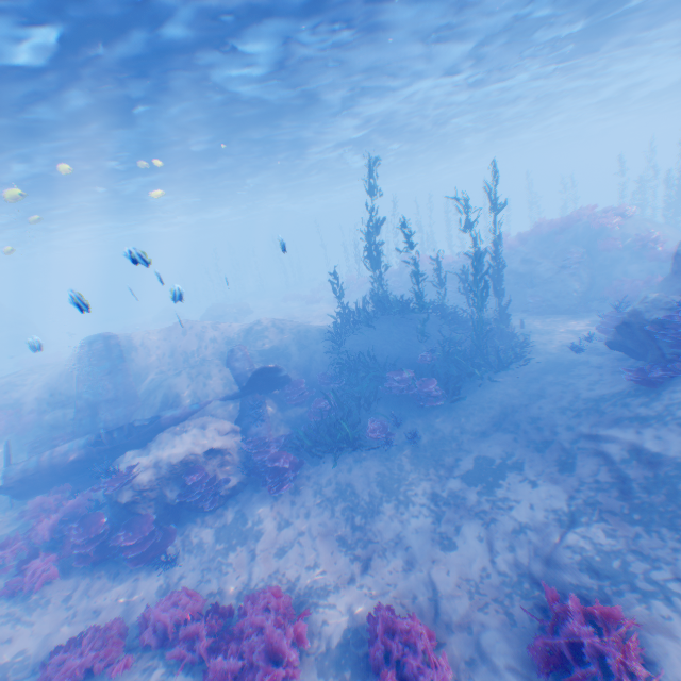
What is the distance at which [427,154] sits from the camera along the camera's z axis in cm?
3950

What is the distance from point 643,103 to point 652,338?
45.3 meters

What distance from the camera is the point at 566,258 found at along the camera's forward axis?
1806 cm

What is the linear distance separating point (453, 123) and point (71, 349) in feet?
150

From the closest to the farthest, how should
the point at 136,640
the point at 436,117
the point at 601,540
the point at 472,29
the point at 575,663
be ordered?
the point at 575,663 → the point at 601,540 → the point at 136,640 → the point at 472,29 → the point at 436,117

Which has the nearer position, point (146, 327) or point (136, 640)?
point (136, 640)

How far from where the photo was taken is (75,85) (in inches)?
455

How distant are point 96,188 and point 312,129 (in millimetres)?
16094

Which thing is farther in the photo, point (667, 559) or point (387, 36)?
point (387, 36)

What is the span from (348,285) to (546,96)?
70.0 ft

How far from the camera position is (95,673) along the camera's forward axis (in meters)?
6.96

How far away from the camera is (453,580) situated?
7.20m

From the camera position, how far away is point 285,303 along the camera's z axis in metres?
38.8

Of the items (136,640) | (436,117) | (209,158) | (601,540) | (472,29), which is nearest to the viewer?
(601,540)

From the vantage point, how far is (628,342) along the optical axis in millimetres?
10133

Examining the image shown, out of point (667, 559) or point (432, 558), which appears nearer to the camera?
point (667, 559)

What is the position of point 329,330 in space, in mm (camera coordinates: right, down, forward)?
(-548, -495, 16688)

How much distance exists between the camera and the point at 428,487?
31.5ft

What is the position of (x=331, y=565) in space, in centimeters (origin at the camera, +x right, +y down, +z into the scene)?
(-23, 576, 872)

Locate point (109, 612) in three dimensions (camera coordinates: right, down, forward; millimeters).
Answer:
(-5841, 6862, 8594)

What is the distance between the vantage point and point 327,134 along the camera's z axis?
76.4 feet

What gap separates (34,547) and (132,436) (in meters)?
3.90

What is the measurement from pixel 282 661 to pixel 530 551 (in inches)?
206
